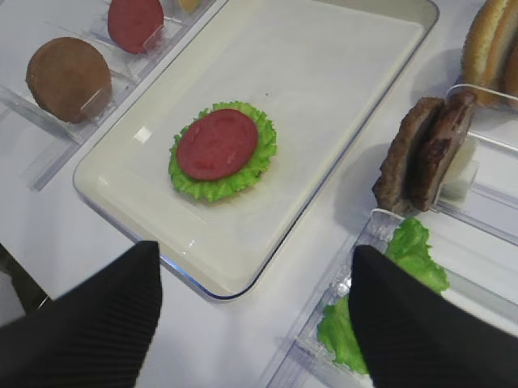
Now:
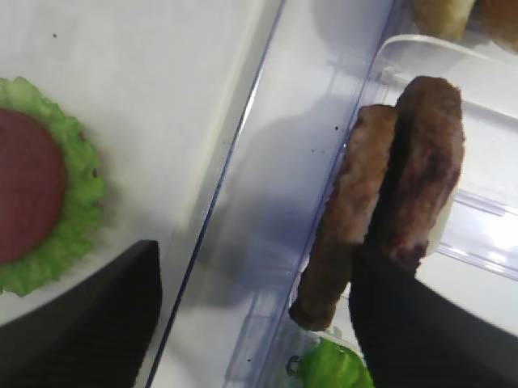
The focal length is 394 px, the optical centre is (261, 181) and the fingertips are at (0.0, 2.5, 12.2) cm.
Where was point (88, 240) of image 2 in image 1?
[259, 177]
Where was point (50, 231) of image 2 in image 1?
[238, 170]
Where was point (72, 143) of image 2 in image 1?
[265, 130]
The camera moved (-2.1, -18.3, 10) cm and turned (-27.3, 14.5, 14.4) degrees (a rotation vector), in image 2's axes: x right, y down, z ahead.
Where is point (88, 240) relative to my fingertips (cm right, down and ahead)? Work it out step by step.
Same point in image 1: (259, 177)
Lens distortion: small
With the camera's turn undone = (259, 177) rotated by (27.3, -14.5, -14.4) degrees = (121, -15)
Disparity in y = -15 - 240 = -255 px
Pixels from centre = -15 - 181 = -196 px
Depth = (focal length * move down - pixels from centre * move ahead) / disparity = (394 * (-18.3) - (-196) * 10) / (-255) = (-7210.2 - (-1960)) / (-255) = -5250.2 / (-255) = 20.6 cm
Right of the camera ≈ -8.9 cm
Down from the camera ≈ 3.0 cm
Offset = (right, down, depth) - fingertips = (-8.9, 3.0, 20.6) - (0.0, 2.5, 12.2) = (-8.9, 0.5, 8.4) cm
Between the fingers? no
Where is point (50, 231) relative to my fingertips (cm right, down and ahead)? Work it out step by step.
Same point in image 1: (238, 170)
Lens distortion: small
With the camera's turn undone = (238, 170) rotated by (27.3, -14.5, -14.4) degrees = (93, -19)
Disparity in y = -19 - 231 = -250 px
Pixels from centre = -19 - 181 = -200 px
Depth = (focal length * move down - pixels from centre * move ahead) / disparity = (394 * (-18.3) - (-200) * 10) / (-250) = (-7210.2 - (-2000)) / (-250) = -5210.2 / (-250) = 20.8 cm
Right of the camera = (x - centre x) * depth / focal length = (50 - 261) * 20.8 / 394 = -11.1 cm
Down from the camera = (y - centre y) * depth / focal length = (231 - 181) * 20.8 / 394 = 2.6 cm
Offset = (right, down, depth) - fingertips = (-11.1, 2.6, 20.8) - (0.0, 2.5, 12.2) = (-11.1, 0.1, 8.6) cm
Between the fingers? no
